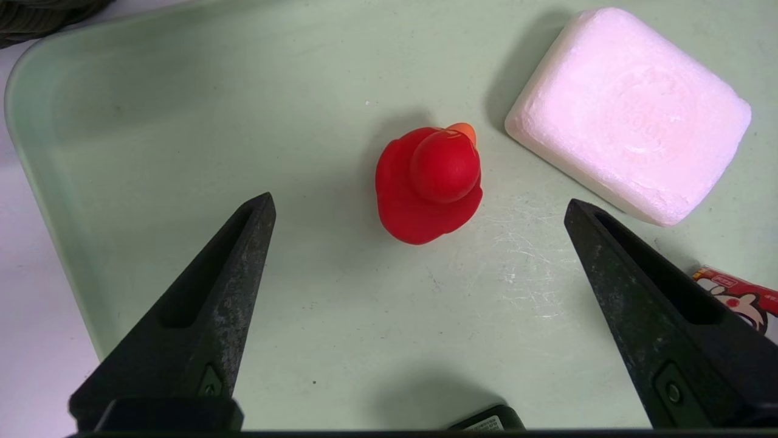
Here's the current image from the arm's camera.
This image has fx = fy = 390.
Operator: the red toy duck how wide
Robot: 43 mm.
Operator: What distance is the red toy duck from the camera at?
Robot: 146 mm.
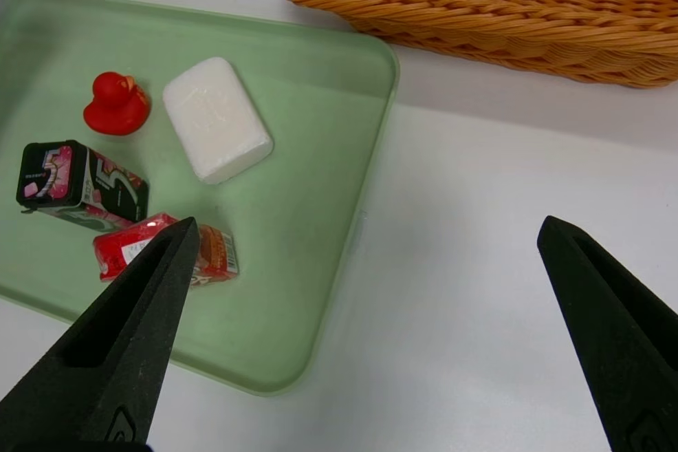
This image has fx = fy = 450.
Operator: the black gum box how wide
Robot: 52 mm.
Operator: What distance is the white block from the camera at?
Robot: 322 mm.
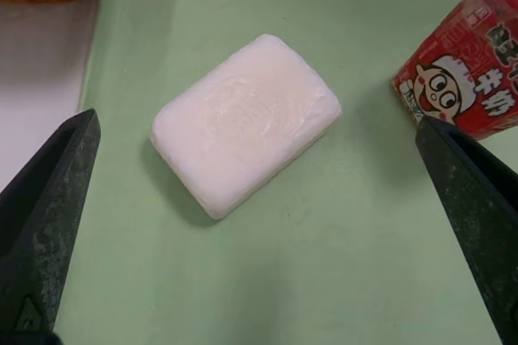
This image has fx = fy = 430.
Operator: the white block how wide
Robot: 60 mm.
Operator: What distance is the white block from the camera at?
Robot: 209 mm.
